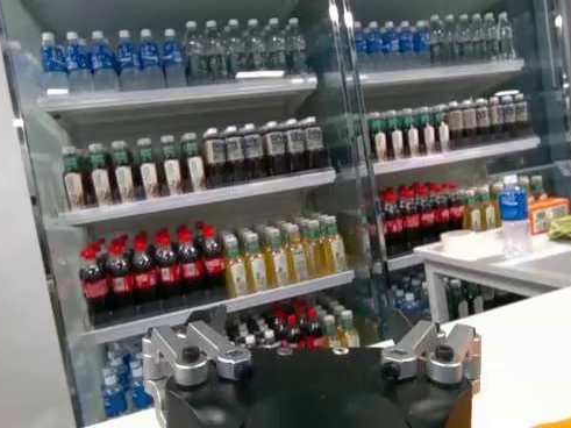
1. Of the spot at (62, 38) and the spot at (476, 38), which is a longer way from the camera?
the spot at (476, 38)
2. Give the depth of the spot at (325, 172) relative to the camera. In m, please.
~1.34 m
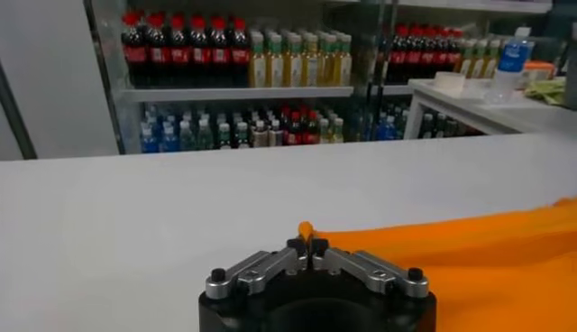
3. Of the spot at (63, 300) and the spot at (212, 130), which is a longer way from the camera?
the spot at (212, 130)
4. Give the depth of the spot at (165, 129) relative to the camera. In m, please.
~1.14 m
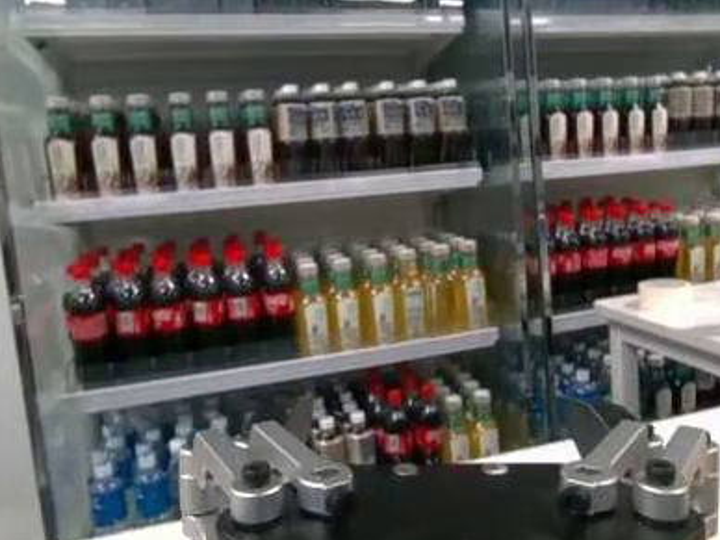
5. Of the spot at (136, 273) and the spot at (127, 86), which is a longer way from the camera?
the spot at (127, 86)
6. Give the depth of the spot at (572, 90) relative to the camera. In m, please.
~1.38 m
